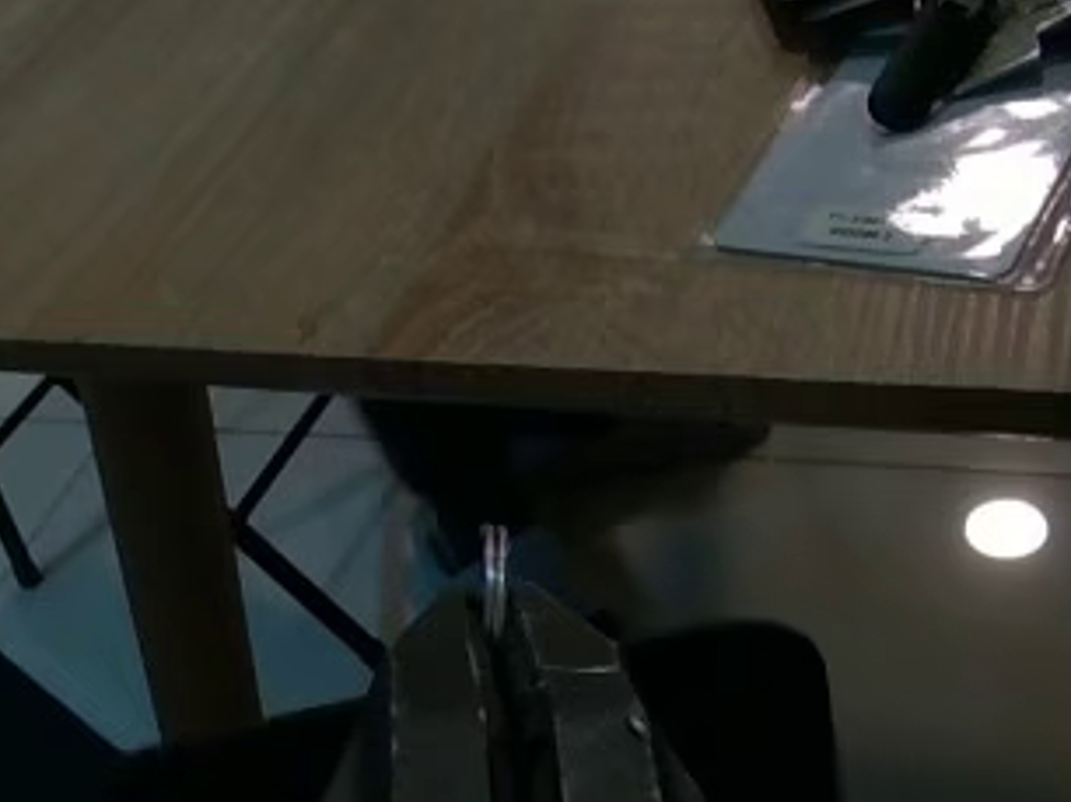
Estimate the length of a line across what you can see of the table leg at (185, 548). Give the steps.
Physical size ≈ 4.6 cm
Edge pixels: (120, 563), (229, 538)
Size in pixels = sqrt((229 - 120)^2 + (563 - 538)^2) = 112 px
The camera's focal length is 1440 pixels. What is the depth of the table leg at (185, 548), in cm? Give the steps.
Depth = focal length * physical size / size in pixels = 1440 * 4.6 / 112 = 59.1 cm
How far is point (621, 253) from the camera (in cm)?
26.2
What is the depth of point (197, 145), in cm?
35.4
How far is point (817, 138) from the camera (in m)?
0.272
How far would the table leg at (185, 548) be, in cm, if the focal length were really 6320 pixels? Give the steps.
Depth = focal length * physical size / size in pixels = 6320 * 4.6 / 112 = 259.6 cm
